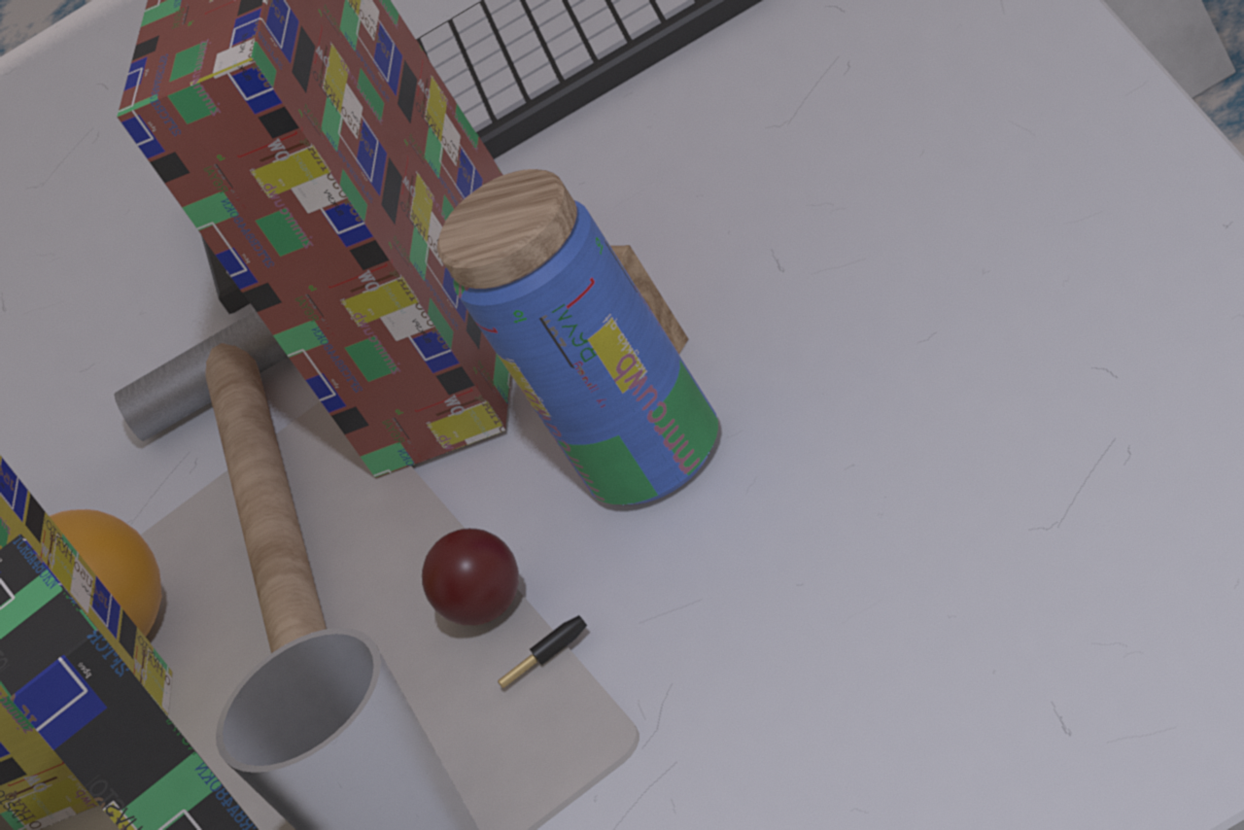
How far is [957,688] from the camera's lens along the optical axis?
1.332 meters

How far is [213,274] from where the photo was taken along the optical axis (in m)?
1.791

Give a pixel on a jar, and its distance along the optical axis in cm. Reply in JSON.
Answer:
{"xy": [577, 337], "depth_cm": 144.8}

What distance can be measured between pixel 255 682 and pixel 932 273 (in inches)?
13.79

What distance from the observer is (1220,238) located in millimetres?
1452

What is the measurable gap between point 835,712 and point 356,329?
0.315 metres

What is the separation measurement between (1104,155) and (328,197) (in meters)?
0.326

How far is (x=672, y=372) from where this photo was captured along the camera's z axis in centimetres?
148.3

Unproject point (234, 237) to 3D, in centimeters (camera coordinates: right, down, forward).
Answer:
(-16.2, -7.4, 152.7)

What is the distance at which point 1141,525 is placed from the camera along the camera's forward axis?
1.349m

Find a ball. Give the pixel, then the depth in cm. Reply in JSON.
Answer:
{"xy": [469, 576], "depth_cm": 146.7}

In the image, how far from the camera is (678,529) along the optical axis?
1483 mm

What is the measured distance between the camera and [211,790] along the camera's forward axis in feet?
4.375

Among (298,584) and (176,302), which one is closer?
(298,584)

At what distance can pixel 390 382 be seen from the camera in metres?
1.573

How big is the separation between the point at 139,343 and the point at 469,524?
1.032 feet

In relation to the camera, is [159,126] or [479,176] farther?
[479,176]

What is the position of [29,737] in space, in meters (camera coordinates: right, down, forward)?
(-0.245, 0.133, 1.504)

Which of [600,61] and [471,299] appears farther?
[600,61]
